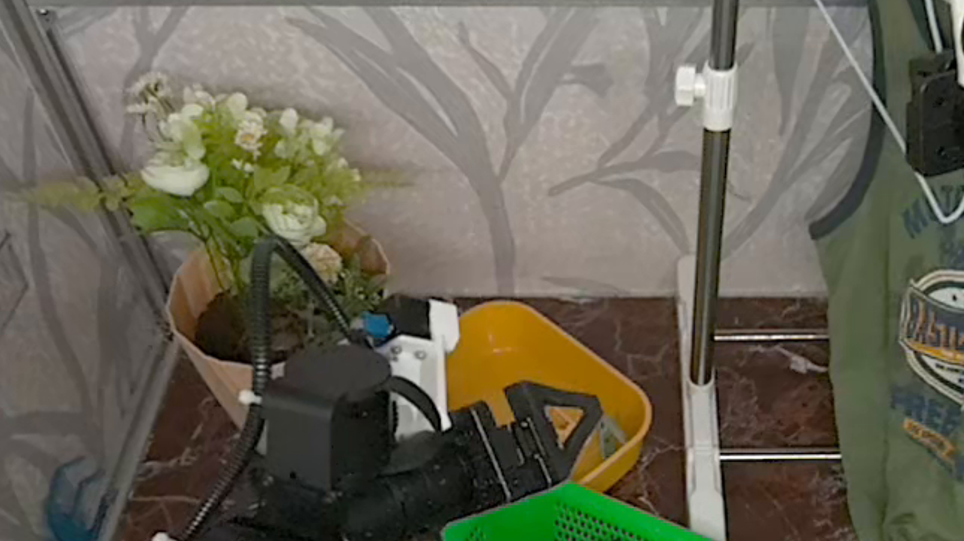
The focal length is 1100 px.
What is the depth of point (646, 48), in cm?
103.9
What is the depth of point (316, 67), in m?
1.05
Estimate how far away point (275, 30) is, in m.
1.02
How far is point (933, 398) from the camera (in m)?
0.99
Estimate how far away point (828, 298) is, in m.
1.07
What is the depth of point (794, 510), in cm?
105.8
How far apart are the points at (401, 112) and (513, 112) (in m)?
0.11
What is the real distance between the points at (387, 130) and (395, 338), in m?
0.48
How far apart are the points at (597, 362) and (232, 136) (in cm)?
39.1
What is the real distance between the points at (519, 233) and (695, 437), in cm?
31.8
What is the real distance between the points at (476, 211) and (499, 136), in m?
0.10
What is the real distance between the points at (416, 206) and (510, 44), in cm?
22.0
